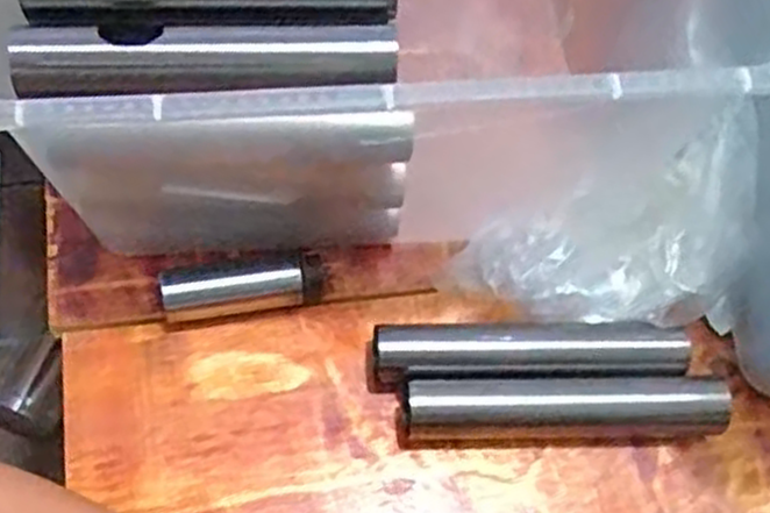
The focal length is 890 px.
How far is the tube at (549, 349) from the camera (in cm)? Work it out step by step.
Endpoints: (372, 349), (691, 349)
Actual span: about 14.4 cm
Span in pixels = 691 - 372 = 319 px
Distance from the camera = focal length * actual span / span in pixels = 890 * 14.4 / 319 = 40.2 cm
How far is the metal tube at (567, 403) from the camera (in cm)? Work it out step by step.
Endpoints: (401, 410), (731, 405)
Actual span: about 14.6 cm
Span in pixels = sqrt((731 - 401)^2 + (410 - 405)^2) = 330 px
Distance from the camera = focal length * actual span / span in pixels = 890 * 14.6 / 330 = 39.4 cm
